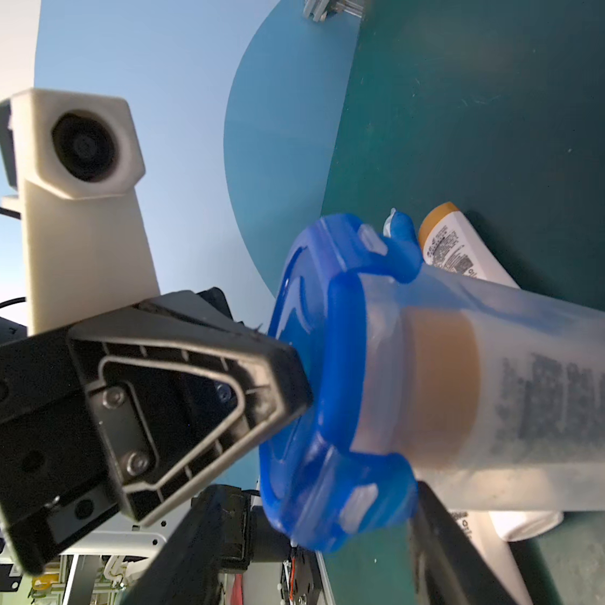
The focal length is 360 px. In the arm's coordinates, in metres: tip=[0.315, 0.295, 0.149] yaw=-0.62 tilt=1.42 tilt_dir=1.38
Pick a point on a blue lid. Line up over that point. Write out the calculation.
Blue lid: pixel (348, 347)
Spot straight below the gripper: (309, 509)
Error right in the picture ≈ 0.036 m
Error up in the picture ≈ 0.025 m
Picture right, in the arm's axes = (cos(yaw), sin(yaw)) = (cos(-0.62), sin(-0.62)) = (0.814, -0.581)
Picture up, in the arm's axes = (-sin(yaw), cos(yaw)) = (0.581, 0.814)
Move = error right · picture right + error up · picture up = 0.036 · (0.814, -0.581) + 0.025 · (0.581, 0.814) = (0.044, -0.001) m
Target = tip + move = (0.315, 0.295) + (0.044, -0.001) = (0.359, 0.294) m
Length of the move = √(0.044² + (-0.001)²) = 0.044 m
Lined up to begin with (within 0.02 m)? 0.044 ≥ 0.02, so no
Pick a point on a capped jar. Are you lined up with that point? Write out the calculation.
Capped jar: pixel (516, 487)
Spot straight below the gripper: (309, 509)
Error right in the picture ≈ 0.011 m
Error up in the picture ≈ 0.008 m
Picture right, in the arm's axes = (cos(yaw), sin(yaw)) = (cos(-0.62), sin(-0.62)) = (0.814, -0.581)
Picture up, in the arm's axes = (-sin(yaw), cos(yaw)) = (0.581, 0.814)
Move = error right · picture right + error up · picture up = 0.011 · (0.814, -0.581) + 0.008 · (0.581, 0.814) = (0.014, 0.000) m
Target = tip + move = (0.315, 0.295) + (0.014, 0.000) = (0.329, 0.295) m
Length of the move = √(0.014² + 0.000²) = 0.014 m
Lined up (within 0.02 m)? 0.014 < 0.02, so yes
